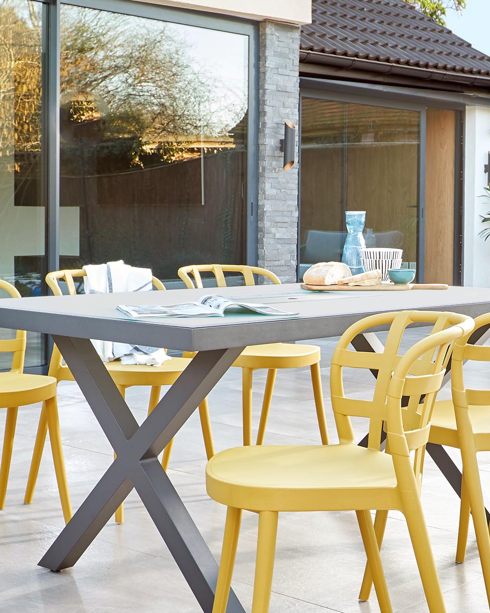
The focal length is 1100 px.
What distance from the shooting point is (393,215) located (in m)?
10.3

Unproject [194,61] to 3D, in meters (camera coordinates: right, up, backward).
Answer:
(-0.35, 1.73, -7.88)

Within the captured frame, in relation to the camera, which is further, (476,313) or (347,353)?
(476,313)

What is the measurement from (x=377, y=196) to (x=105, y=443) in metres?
5.64

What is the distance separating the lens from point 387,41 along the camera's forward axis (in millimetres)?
10323

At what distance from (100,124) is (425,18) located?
6.08 meters

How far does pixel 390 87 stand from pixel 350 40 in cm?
61

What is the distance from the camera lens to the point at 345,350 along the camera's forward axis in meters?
2.60

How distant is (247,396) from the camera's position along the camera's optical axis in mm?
4388

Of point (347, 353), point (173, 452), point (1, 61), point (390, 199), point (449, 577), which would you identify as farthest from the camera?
point (390, 199)

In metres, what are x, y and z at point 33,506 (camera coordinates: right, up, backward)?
(-0.76, -0.71, -3.93)

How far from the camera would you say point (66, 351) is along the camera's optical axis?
3.06m

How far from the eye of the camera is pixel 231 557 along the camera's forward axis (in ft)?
7.82

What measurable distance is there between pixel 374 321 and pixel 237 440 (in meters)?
2.60

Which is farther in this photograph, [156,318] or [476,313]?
[476,313]

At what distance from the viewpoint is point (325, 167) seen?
9437 mm

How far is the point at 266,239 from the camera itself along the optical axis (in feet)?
27.2

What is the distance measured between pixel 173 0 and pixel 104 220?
1.55 m

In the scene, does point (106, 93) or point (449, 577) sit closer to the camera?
point (449, 577)

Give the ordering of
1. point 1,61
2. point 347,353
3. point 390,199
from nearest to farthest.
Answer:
point 347,353
point 1,61
point 390,199

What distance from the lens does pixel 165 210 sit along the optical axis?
25.2 feet

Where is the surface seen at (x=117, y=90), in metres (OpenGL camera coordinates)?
(-0.84, 1.42, -7.38)

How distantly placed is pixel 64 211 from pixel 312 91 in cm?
310
